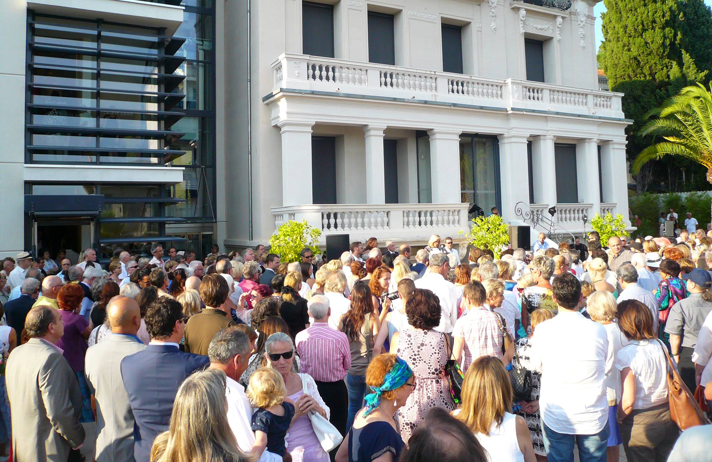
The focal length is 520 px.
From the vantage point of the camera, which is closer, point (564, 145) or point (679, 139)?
point (564, 145)

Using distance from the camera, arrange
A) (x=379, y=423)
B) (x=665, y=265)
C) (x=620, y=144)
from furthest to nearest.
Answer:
(x=620, y=144), (x=665, y=265), (x=379, y=423)

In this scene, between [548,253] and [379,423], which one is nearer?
[379,423]

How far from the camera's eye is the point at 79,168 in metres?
14.0

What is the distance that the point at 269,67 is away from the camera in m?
16.1

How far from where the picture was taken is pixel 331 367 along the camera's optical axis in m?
4.55

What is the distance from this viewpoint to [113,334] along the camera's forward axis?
13.0 feet

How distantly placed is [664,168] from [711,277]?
29.2 meters

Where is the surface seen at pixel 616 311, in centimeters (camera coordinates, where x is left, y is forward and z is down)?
(-212, 426, 65)

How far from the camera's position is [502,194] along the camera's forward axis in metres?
19.0

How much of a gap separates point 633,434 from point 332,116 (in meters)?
13.0

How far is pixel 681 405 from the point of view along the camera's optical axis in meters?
3.79

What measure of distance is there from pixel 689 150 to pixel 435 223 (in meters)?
16.2

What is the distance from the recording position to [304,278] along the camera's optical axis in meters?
8.12

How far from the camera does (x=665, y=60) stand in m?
28.8

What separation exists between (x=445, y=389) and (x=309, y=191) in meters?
11.6

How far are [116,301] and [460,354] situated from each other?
2.96 m

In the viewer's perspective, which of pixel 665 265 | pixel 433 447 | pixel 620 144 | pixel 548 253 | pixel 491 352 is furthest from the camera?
pixel 620 144

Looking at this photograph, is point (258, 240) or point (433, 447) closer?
point (433, 447)

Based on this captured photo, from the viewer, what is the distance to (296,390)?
138 inches

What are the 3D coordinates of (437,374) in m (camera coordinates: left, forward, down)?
(-0.63, 4.08, 1.11)

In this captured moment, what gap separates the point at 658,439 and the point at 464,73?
1777 cm

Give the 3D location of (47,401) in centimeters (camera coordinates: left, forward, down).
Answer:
(231, 394, 128)
